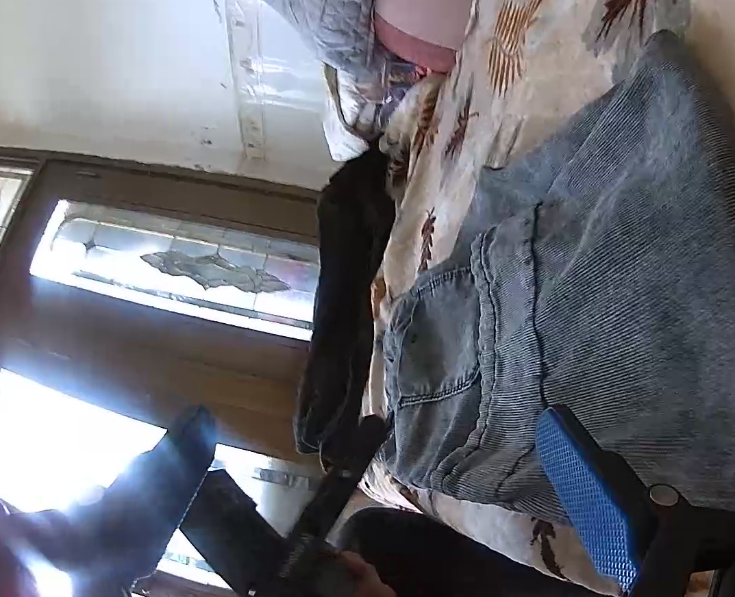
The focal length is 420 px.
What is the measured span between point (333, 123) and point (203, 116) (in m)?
0.604

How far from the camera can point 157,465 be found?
0.257ft

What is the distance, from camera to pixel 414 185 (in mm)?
660

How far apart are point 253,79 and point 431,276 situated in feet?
3.508

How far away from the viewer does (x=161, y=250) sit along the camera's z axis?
54.11 inches

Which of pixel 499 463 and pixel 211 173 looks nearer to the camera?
pixel 499 463

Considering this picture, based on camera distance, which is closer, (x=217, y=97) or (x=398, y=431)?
(x=398, y=431)

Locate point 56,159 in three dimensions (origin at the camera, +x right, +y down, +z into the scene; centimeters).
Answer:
(-132.3, -57.3, 135.6)

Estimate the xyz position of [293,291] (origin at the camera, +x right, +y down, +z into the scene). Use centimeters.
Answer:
(-25.4, -2.1, 143.5)

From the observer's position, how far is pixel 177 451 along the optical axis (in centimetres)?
8.4

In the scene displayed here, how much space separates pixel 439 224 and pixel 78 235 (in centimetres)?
143.4

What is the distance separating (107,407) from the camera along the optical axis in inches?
45.71

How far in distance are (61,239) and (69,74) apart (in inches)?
24.49

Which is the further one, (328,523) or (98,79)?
(98,79)

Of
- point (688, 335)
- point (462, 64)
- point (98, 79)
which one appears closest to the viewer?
point (688, 335)

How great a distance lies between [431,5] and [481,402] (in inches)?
25.31

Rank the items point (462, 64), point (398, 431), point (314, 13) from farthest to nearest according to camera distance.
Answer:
1. point (314, 13)
2. point (462, 64)
3. point (398, 431)

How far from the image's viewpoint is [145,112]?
1.234m

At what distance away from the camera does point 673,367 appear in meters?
0.107

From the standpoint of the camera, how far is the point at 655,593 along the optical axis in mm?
42

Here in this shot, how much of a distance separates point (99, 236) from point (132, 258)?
0.177 metres

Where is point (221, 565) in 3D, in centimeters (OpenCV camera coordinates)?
(-8.6, 15.8, 20.2)

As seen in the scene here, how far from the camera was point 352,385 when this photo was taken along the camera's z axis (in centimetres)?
79.7
